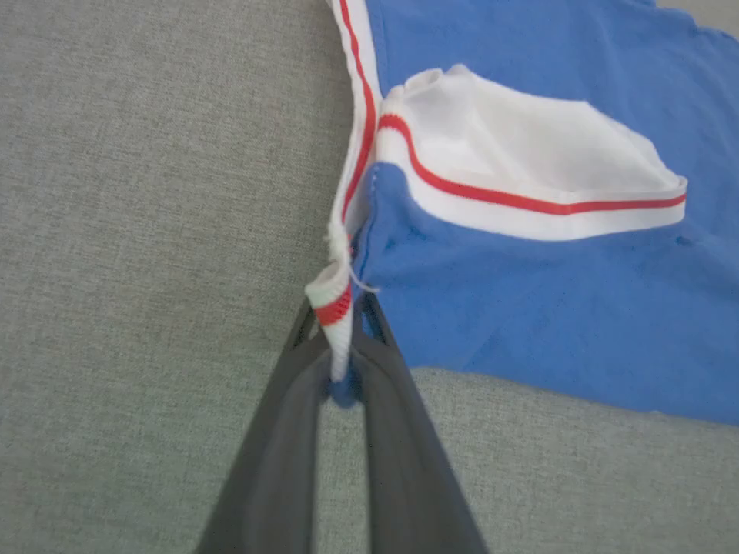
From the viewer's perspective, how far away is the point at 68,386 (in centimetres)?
12.3

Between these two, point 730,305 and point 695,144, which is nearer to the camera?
point 730,305

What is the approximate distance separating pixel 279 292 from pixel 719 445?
21.8 centimetres

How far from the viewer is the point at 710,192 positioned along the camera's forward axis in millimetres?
214

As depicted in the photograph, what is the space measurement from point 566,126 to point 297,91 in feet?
0.382

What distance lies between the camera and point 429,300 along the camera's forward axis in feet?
0.490

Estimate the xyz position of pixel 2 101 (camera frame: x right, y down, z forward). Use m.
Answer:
(-0.150, -0.072, 0.131)

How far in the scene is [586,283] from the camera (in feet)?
0.581

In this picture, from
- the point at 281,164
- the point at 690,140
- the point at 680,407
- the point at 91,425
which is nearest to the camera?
the point at 91,425

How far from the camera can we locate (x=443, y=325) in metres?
0.151

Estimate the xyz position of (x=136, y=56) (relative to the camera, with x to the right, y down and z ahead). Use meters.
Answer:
(-0.102, -0.097, 0.149)

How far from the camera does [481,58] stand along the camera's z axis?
19.3 cm

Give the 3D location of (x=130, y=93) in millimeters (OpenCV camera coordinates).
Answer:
(-101, -78, 145)

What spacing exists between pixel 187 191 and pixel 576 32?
22.9 centimetres

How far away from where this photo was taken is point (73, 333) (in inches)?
4.93

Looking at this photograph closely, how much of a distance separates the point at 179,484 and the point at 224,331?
57 millimetres

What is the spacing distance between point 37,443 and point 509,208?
195 mm

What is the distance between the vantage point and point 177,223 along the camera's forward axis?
5.52 inches

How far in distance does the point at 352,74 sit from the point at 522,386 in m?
0.152

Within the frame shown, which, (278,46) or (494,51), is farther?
(494,51)

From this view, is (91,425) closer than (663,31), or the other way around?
(91,425)

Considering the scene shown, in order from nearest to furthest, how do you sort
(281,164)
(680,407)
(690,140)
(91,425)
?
(91,425)
(281,164)
(680,407)
(690,140)

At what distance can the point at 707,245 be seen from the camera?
19.4 centimetres
